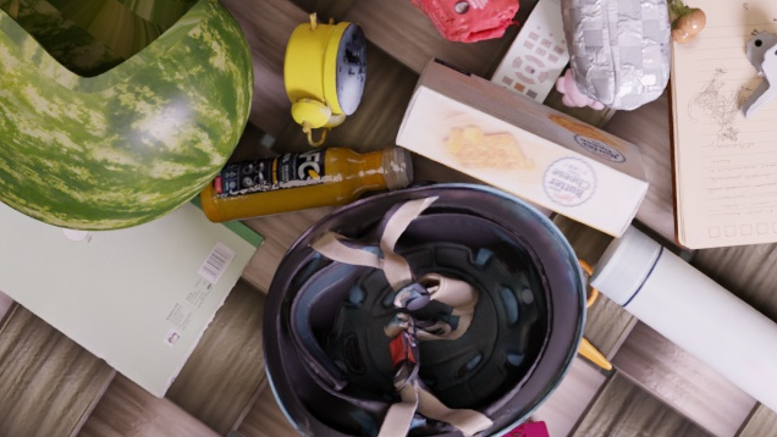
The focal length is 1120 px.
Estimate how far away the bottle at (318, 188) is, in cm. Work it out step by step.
Edges: (198, 197), (412, 165)
Physical span ≈ 19.5 cm
Span in the image = sqrt((412 - 198)^2 + (197 - 165)^2) = 216 px
Depth = focal length * physical span / span in the image = 1120 * 19.5 / 216 = 101.1 cm
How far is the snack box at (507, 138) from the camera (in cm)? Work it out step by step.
Edges: (410, 98), (642, 200)
Physical span ≈ 21.7 cm
Span in the image = sqrt((642 - 410)^2 + (200 - 98)^2) = 253 px
Depth = focal length * physical span / span in the image = 1120 * 21.7 / 253 = 96.1 cm
